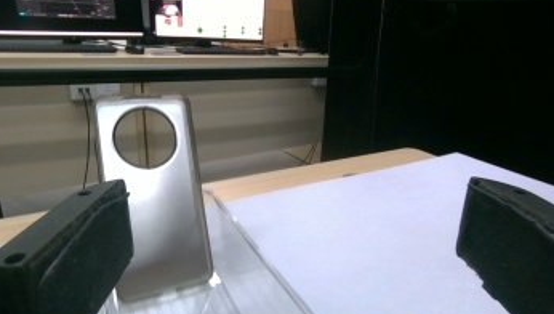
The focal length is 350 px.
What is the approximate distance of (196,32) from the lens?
1.78 metres

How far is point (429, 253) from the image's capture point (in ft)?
1.21

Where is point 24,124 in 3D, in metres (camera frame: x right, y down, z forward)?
(-0.885, -0.116, 1.172)

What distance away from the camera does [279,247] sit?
35.9 centimetres

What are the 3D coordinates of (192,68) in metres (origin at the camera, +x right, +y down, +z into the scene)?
(-0.265, -0.278, 1.089)

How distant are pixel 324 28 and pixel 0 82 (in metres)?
1.82

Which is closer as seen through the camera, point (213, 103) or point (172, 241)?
point (172, 241)

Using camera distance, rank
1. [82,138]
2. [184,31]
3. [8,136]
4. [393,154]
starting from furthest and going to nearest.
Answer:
1. [184,31]
2. [82,138]
3. [8,136]
4. [393,154]

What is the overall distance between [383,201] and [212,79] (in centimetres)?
80.9

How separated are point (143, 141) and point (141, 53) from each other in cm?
37.7

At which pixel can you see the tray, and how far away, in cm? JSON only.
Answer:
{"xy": [256, 298], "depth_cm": 23.5}

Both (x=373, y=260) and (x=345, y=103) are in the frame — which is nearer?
(x=373, y=260)

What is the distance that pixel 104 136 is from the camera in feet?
0.88

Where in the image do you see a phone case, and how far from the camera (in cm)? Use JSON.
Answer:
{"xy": [152, 194], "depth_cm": 28.3}

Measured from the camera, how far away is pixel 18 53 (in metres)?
1.20

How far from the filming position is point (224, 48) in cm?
182.3

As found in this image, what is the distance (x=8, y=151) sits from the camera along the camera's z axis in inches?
45.92

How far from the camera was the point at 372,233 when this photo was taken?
40.2 cm

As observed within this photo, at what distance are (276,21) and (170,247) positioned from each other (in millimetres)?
2157
